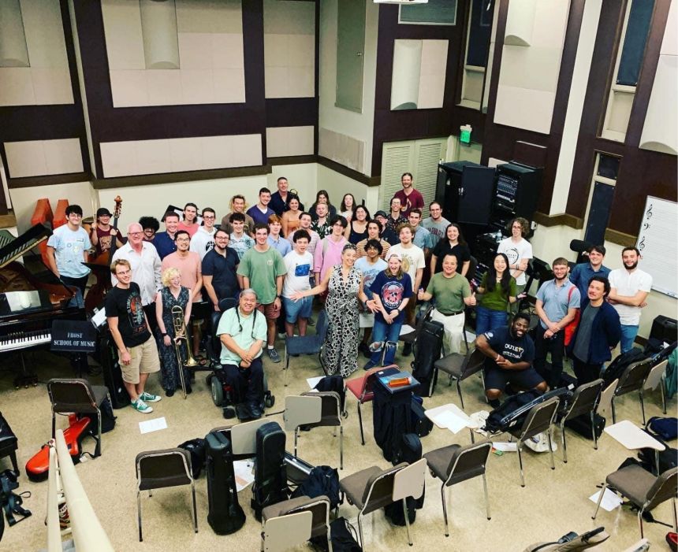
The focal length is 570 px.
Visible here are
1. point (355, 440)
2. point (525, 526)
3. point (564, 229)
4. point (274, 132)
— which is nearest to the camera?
point (525, 526)

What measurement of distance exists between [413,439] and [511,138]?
5.69 meters

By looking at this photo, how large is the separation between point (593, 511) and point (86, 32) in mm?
8772

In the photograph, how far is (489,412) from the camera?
20.1 ft

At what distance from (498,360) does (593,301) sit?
1.14 meters

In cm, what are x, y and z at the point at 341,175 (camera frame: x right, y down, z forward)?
(5, -189, 1068)

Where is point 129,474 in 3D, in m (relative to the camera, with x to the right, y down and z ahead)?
(-1.87, 1.77, 5.09)

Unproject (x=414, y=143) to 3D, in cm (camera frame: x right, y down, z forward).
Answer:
(134, -236, 1016)

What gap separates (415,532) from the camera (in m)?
4.62

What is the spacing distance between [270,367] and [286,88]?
609 centimetres

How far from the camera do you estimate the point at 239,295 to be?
645 cm

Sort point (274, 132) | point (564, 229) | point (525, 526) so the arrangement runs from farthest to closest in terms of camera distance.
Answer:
point (274, 132) > point (564, 229) > point (525, 526)

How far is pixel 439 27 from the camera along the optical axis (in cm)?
955

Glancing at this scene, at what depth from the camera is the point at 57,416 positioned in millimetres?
5742

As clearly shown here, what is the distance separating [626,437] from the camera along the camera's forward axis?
15.6ft

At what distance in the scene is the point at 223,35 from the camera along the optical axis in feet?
30.1

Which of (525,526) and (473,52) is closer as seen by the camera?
(525,526)

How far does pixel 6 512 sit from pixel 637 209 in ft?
24.6

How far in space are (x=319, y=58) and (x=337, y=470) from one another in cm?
813

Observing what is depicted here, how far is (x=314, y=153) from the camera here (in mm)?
11391

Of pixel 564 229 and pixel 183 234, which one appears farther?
pixel 564 229

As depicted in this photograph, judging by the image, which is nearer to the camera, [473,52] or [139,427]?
[139,427]

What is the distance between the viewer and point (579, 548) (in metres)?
3.77
